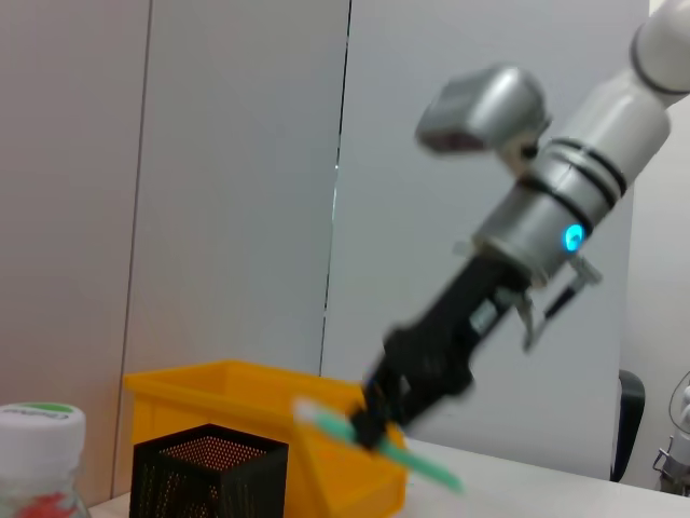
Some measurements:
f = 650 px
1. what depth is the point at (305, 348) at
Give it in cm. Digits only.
91.0
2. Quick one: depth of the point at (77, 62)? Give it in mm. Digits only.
524
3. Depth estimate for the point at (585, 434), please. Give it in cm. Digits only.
83.0
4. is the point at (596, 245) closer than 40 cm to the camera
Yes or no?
no
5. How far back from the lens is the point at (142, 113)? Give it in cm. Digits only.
59.3
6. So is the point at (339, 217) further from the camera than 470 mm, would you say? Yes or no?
yes
